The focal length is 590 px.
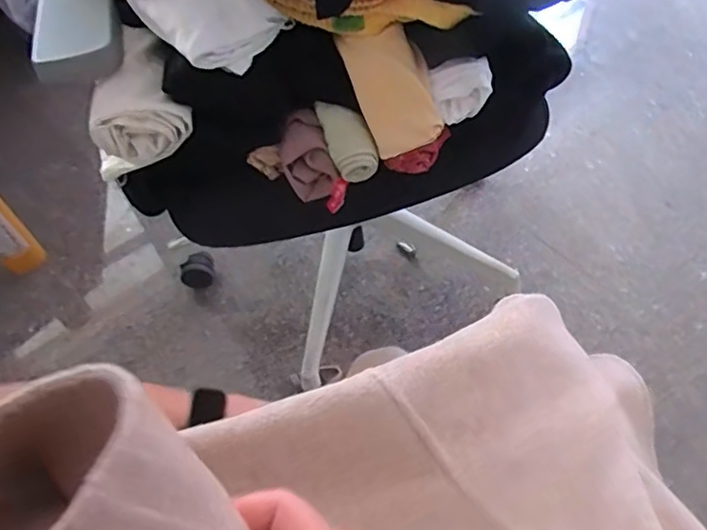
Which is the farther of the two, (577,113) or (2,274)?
(577,113)

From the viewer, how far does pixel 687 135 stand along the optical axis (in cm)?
137.7

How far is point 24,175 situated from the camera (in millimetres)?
1482

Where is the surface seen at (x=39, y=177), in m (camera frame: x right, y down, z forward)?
(-0.734, -0.208, 1.482)

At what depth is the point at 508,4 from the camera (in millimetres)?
645

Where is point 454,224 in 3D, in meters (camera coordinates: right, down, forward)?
(0.223, -0.088, 1.255)

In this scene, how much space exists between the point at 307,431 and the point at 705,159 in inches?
52.74

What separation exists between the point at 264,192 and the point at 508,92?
0.32 metres

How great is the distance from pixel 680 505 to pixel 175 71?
60.4 centimetres

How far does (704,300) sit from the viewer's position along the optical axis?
1.07m

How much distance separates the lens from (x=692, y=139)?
4.483 ft

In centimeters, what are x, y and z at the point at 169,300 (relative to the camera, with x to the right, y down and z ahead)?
(-36.1, 7.1, 122.1)

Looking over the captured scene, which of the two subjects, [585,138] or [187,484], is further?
[585,138]

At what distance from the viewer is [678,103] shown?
1475 millimetres

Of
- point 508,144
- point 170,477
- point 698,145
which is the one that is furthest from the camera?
point 698,145

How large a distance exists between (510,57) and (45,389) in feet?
2.02

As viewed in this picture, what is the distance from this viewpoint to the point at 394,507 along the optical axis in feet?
1.09

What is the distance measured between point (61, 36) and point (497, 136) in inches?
25.34

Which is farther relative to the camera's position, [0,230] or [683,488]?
[0,230]

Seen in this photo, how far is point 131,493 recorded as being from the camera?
212mm

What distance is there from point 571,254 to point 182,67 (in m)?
0.86

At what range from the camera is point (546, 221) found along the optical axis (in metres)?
1.25

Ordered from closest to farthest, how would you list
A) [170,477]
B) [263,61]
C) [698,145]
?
1. [170,477]
2. [263,61]
3. [698,145]
